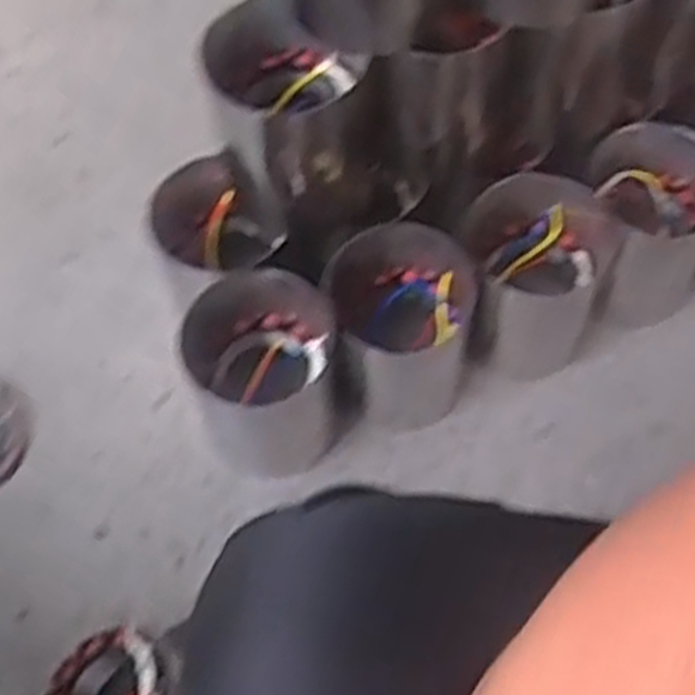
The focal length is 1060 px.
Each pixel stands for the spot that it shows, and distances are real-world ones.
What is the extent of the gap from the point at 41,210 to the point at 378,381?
459 mm

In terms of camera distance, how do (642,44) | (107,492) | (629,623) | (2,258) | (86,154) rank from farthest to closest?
1. (86,154)
2. (2,258)
3. (107,492)
4. (642,44)
5. (629,623)

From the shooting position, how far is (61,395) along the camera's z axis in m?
0.97

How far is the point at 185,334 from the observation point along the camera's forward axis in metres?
0.84

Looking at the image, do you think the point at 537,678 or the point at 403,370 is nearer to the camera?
the point at 537,678

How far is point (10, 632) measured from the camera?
87.0cm

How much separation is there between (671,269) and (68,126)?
66.4cm

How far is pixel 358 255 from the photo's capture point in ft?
3.01

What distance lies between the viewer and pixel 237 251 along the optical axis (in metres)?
0.98

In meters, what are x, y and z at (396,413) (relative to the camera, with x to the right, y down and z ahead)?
(0.044, 0.059, 0.951)

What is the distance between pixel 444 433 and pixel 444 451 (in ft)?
0.06

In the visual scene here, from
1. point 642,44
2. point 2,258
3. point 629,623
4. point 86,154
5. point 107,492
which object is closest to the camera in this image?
point 629,623

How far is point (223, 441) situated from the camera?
96.0 cm

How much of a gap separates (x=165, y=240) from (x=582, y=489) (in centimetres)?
43.8

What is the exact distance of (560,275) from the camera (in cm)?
97.2

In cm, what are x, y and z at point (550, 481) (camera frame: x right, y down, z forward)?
(18.7, 12.3, 96.8)

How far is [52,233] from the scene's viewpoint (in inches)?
44.54

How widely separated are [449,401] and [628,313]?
0.637 ft

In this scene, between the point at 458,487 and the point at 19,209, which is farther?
the point at 19,209

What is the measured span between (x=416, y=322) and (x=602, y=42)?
0.29 meters

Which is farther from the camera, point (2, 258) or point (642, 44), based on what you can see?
point (2, 258)

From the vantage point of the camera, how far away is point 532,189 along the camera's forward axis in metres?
0.90

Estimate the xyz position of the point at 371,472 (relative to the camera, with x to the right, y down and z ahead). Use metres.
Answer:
(0.021, 0.109, 0.920)
